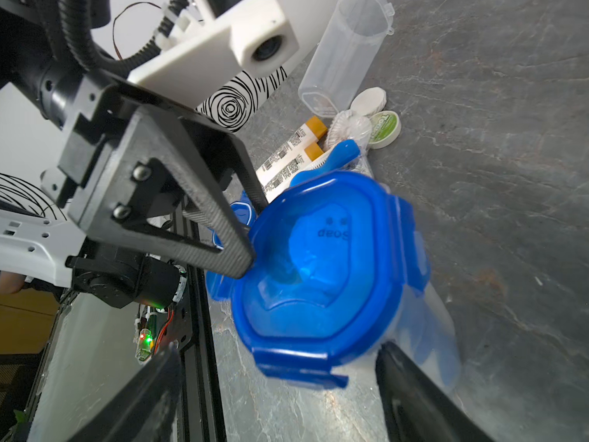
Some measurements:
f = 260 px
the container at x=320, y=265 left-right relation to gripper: Right
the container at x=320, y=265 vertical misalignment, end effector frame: 1.9 centimetres up
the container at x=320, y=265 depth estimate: 10.8 centimetres
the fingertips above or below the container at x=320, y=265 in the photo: Below
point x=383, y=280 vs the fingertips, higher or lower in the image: Higher
